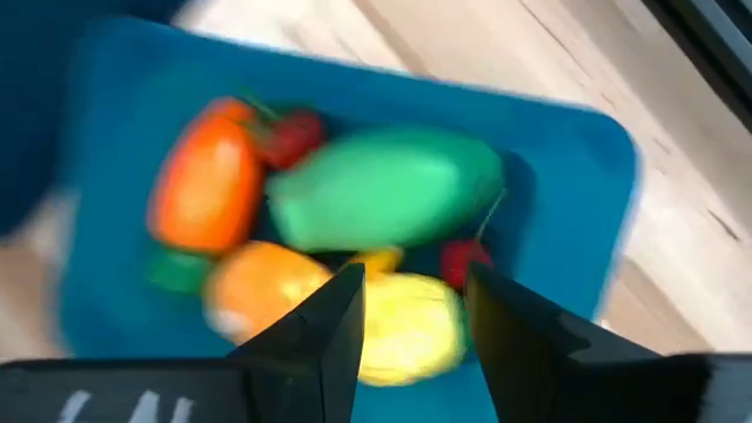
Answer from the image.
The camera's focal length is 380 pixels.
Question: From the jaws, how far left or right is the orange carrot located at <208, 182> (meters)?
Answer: 0.09 m to the left

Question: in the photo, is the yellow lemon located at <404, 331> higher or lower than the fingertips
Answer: lower

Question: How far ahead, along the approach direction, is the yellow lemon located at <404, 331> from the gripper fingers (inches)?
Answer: about 1 in

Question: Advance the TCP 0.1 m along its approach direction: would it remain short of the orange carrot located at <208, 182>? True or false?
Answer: false

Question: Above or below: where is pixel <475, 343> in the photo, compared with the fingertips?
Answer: below

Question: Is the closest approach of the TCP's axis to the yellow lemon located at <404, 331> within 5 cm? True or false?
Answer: true

